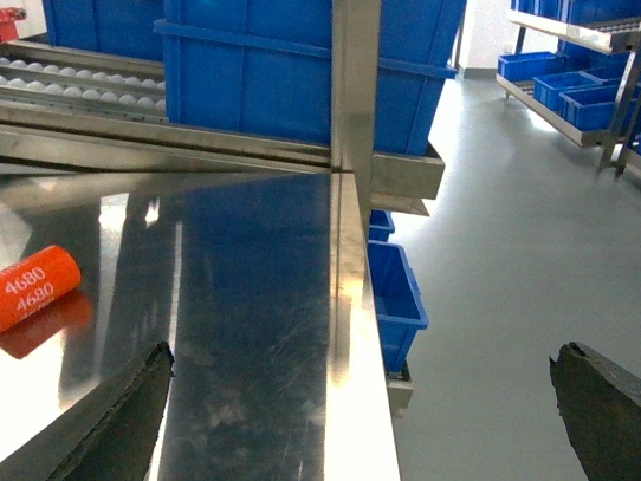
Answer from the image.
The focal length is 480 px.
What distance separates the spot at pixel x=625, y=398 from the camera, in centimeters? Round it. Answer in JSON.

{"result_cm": 8}

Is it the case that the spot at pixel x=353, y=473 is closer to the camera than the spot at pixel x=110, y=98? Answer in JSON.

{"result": true}

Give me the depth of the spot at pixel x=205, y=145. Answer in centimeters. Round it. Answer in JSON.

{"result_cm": 78}

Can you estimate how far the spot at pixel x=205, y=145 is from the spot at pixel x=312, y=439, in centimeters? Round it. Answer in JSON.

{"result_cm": 57}

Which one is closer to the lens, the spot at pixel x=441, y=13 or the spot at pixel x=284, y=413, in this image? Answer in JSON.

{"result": "spot at pixel x=284, y=413"}

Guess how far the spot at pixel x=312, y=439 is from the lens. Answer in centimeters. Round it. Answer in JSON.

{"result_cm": 32}

